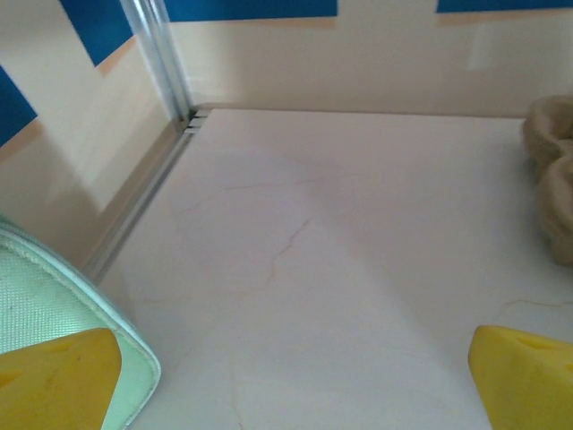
[request] How far off is the green pouch from whoever took this picture, in cm? Roughly is fine. It may not be in the frame, in which case answer 'n/a'.
[reply] Approx. 18 centimetres
[request] depth from camera for the spot at (86, 322)
Use cm. Roughly is fine.
[reply] Approx. 20 centimetres
[request] How far away from the viewer does the spot at (192, 256) sit, in cm? Roughly is fine.
[reply] Approx. 38 centimetres
